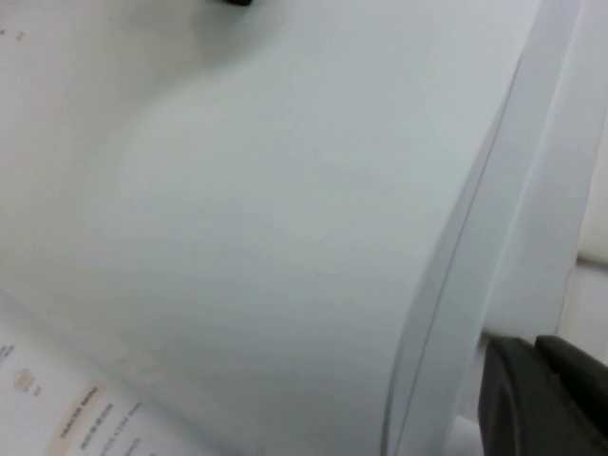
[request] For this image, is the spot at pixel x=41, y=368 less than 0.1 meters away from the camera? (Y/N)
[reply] N.
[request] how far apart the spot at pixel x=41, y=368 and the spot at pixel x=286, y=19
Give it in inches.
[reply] 6.4 inches.
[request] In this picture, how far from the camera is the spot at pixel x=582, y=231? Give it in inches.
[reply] 6.5 inches.
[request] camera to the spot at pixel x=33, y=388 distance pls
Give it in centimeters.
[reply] 22.7 centimeters.
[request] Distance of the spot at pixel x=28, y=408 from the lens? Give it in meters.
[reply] 0.225 meters.
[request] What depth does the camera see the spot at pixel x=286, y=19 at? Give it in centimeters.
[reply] 19.0 centimeters.
